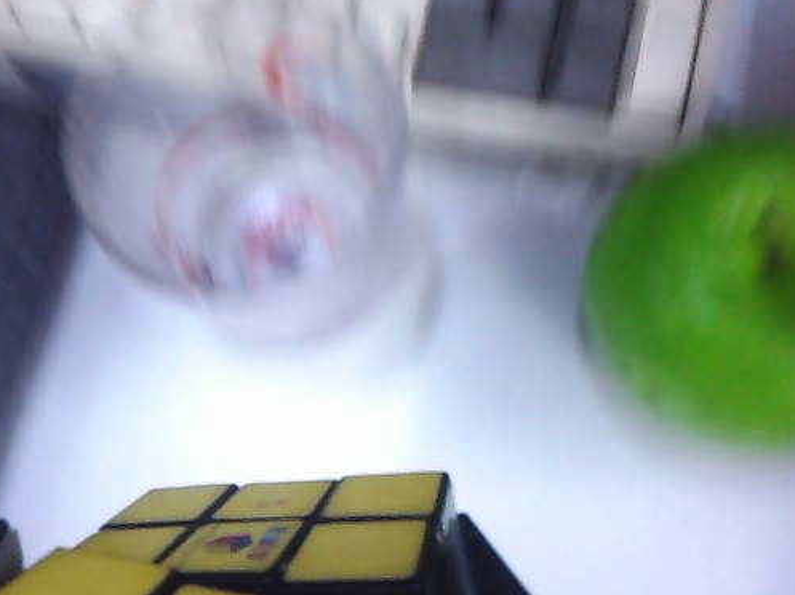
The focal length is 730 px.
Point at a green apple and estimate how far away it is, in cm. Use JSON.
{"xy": [695, 267], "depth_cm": 17.3}
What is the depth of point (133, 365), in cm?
25.6
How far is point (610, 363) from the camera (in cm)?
19.3
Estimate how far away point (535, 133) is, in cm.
22.0
